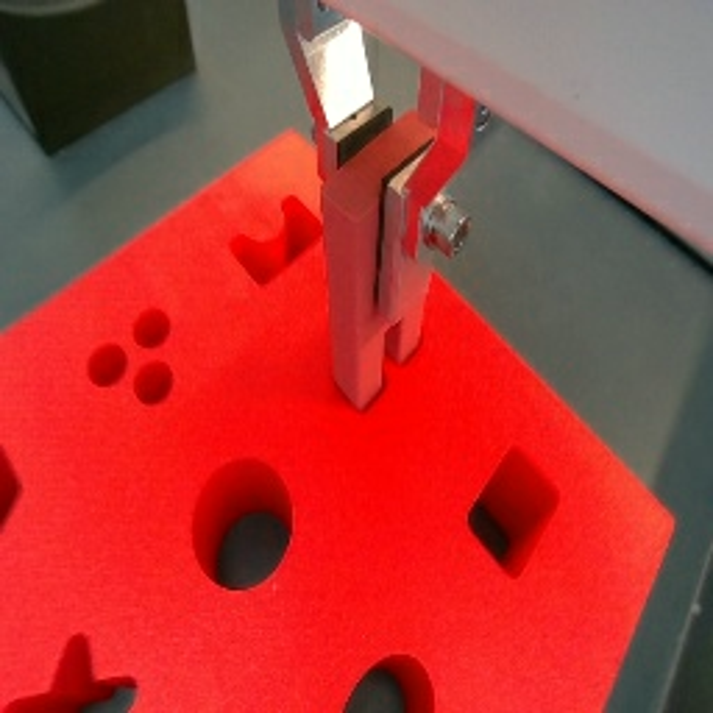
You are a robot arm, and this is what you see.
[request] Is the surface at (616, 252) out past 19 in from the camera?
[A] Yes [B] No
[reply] [B] No
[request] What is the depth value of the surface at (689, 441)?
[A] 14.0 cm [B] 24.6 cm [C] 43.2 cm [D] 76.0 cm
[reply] [B] 24.6 cm
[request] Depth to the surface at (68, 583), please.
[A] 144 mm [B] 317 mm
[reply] [A] 144 mm
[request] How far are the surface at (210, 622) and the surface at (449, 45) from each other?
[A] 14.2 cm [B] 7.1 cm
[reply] [A] 14.2 cm
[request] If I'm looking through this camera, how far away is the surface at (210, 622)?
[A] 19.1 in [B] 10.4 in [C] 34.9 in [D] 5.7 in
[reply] [D] 5.7 in
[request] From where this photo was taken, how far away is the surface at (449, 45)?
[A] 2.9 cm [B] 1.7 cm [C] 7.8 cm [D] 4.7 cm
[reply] [C] 7.8 cm
